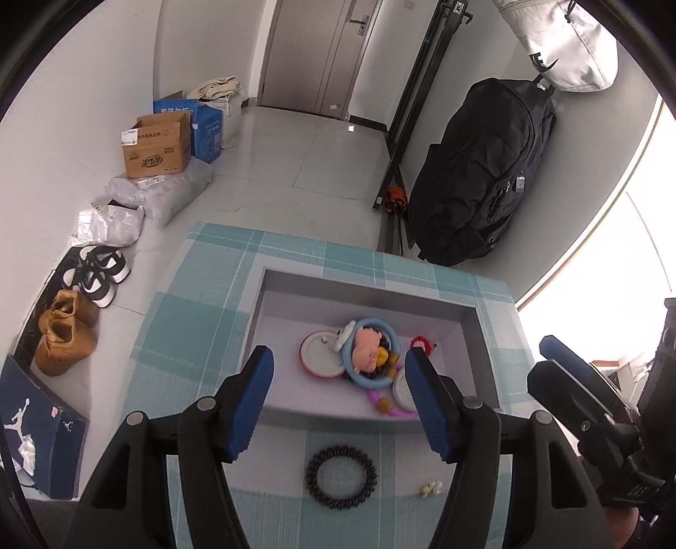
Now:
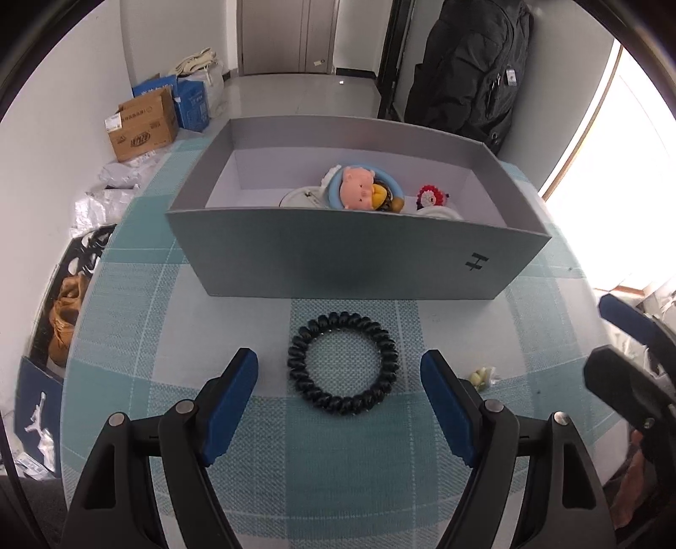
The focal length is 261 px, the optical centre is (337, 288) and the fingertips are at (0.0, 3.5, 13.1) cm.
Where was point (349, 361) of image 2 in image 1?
[344, 476]
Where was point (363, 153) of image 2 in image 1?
[373, 310]
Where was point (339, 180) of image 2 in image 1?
[352, 341]
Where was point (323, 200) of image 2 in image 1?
[338, 356]
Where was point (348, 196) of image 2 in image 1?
[359, 361]
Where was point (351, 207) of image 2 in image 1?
[359, 369]
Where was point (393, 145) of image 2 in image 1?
[400, 304]
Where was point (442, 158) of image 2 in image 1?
[437, 315]
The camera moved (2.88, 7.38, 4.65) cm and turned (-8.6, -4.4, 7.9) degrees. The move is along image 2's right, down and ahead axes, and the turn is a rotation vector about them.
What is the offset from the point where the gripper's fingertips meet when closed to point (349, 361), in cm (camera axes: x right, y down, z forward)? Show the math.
In image 1: (344, 476)
Lens distortion: too large to triangulate
Depth by eye ≈ 12.3 cm
Right of the camera = (x − centre x) × depth ÷ focal length = (349 − 337) × 12.3 ÷ 261 = 0.6 cm
Down from the camera = (y − centre y) × depth ÷ focal length = (361 − 288) × 12.3 ÷ 261 = 3.4 cm
Offset = (right, down, depth) − fingertips = (0.6, 3.4, 12.3) − (0.0, 3.5, 13.1) = (0.6, -0.1, -0.8) cm
Between the fingers? yes
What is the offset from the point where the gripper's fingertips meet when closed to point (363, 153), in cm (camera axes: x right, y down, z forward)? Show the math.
In image 1: (373, 310)
Lens distortion: too large to triangulate
Depth by eye ≈ 16.2 cm
Right of the camera ≈ 1.8 cm
Down from the camera ≈ -9.3 cm
Offset = (right, down, depth) − fingertips = (1.8, -9.3, 16.2) − (0.0, 3.5, 13.1) = (1.8, -12.8, 3.1) cm
Between the fingers? no
